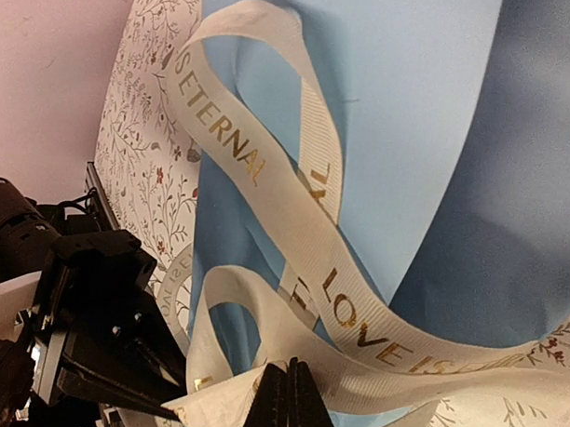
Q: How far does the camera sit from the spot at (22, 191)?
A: Around 54.7 cm
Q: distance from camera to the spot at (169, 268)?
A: Around 30.6 cm
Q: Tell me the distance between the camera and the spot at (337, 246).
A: Around 14.0 cm
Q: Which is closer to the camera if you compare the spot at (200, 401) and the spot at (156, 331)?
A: The spot at (200, 401)
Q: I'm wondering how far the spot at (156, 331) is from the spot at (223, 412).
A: Around 6.7 cm
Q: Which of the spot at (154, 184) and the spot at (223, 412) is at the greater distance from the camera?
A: The spot at (154, 184)
